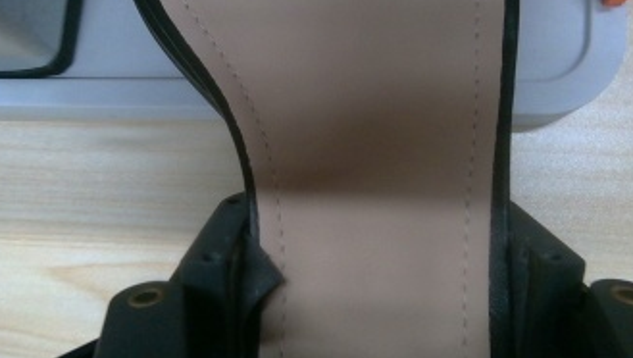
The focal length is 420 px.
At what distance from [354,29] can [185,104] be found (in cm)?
7.3

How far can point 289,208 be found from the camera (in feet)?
0.24

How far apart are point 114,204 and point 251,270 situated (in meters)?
0.09

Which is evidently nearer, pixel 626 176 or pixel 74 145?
pixel 626 176

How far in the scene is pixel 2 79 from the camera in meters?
0.14

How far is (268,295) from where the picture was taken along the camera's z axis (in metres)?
0.07

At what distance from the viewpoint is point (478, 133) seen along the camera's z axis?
7.2 cm

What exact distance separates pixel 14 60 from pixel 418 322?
13.5 centimetres

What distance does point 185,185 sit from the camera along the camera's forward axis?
0.14 m

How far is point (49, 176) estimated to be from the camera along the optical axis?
146mm

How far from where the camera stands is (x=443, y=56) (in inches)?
2.80

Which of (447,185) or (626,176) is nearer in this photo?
(447,185)

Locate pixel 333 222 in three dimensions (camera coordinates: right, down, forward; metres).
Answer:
(0.003, 0.008, 0.073)

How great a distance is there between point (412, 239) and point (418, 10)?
0.04 metres

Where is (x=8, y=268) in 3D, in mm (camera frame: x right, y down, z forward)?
(-107, 31, 146)

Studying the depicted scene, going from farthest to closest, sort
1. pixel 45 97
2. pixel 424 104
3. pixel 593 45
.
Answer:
pixel 45 97
pixel 593 45
pixel 424 104

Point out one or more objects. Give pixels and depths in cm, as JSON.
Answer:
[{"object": "shoe", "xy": [370, 104], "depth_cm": 7.2}]

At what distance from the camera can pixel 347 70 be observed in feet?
0.23
